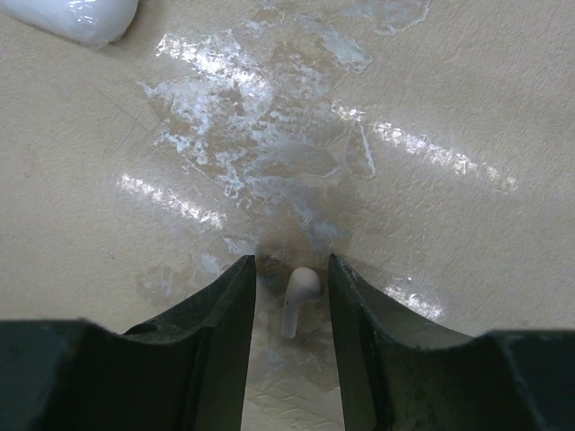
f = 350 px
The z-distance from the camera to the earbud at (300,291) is 148 millimeters.
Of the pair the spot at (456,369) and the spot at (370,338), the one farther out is the spot at (370,338).
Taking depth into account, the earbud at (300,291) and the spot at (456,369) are 111 millimeters apart.
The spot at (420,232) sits 146 millimeters from the camera.
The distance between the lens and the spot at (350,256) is 151 millimeters.
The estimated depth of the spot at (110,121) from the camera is 151 millimeters.
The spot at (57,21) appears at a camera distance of 126 millimeters.
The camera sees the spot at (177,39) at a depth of 142 millimeters.
